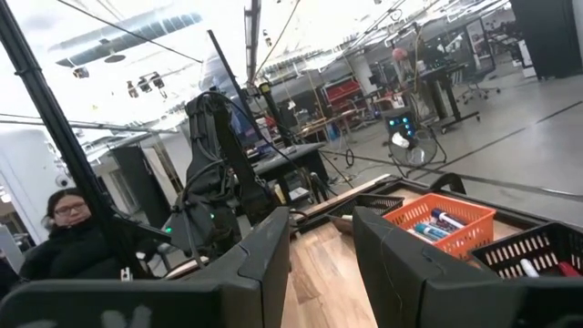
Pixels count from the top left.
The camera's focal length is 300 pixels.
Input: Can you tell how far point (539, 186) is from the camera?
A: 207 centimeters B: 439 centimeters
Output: A
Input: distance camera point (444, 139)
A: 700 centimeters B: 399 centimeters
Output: B
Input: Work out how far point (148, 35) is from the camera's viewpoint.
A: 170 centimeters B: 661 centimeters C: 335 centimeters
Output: C
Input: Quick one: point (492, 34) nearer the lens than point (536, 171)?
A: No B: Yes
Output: A
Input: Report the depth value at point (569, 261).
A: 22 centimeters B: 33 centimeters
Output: B
